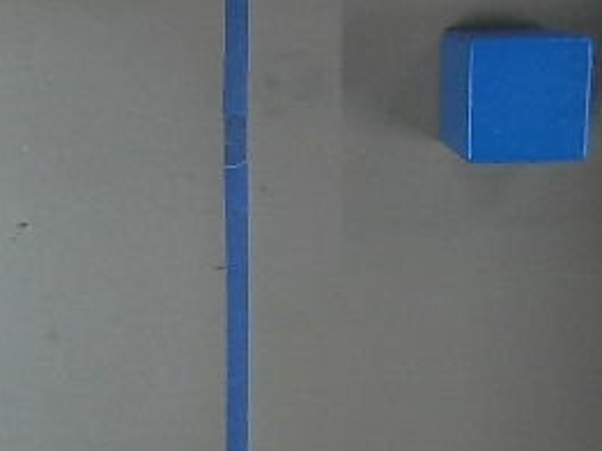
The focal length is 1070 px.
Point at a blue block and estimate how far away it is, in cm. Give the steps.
Pixel: (518, 86)
Edge pixels: (442, 96), (589, 96)
Span in pixels = 589 - 442 = 147 px
Real span ≈ 5.9 cm
Depth = focal length × real span / span in pixels = 1070 × 5.9 / 147 = 42.9 cm
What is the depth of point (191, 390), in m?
0.489
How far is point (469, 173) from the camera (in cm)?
47.4
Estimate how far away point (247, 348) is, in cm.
48.6
